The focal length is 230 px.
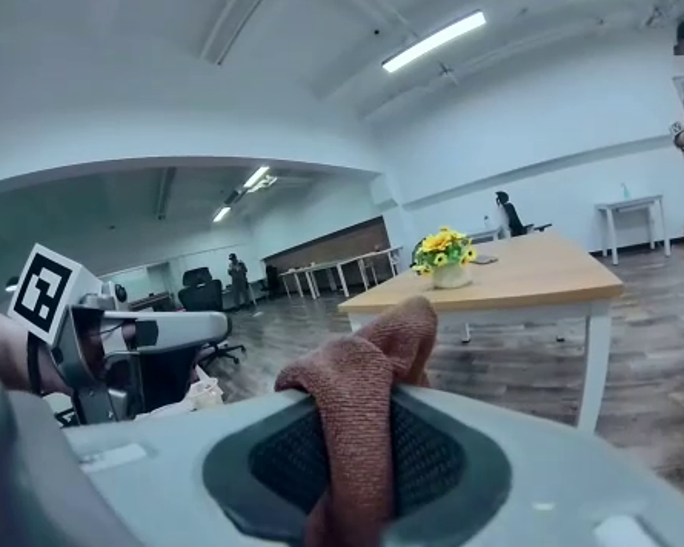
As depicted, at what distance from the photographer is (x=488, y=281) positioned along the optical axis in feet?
1.930

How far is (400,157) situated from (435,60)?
1.662 meters

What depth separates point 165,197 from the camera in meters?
4.695

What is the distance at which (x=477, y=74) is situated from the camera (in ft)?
7.928

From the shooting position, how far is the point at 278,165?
8.666 feet

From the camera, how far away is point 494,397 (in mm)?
1005

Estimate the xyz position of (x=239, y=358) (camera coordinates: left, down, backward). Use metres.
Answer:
(1.294, 1.062, -2.728)

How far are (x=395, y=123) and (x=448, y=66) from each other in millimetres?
1316

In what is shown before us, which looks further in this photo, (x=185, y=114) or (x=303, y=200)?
(x=303, y=200)

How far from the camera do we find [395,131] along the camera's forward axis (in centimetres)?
360.0

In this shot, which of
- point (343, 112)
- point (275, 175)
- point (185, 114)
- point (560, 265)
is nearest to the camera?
point (560, 265)

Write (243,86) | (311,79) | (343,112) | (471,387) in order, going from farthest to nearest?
(343,112) > (311,79) > (243,86) > (471,387)

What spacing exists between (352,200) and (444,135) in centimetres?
222.1

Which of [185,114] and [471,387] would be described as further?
[185,114]

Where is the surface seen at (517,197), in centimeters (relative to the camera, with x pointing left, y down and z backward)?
(-254.8, -111.6, -274.7)

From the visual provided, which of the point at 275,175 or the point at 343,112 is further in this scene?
the point at 275,175

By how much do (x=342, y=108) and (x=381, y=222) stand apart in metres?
2.177

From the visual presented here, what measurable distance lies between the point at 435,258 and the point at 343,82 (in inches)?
128.41

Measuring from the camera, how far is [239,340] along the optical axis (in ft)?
11.570

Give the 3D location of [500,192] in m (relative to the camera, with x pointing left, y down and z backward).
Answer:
(-2.009, -1.034, -2.471)

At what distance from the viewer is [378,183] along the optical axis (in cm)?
396.2

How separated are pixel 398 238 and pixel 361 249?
98.2 centimetres

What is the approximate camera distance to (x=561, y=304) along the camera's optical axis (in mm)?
359
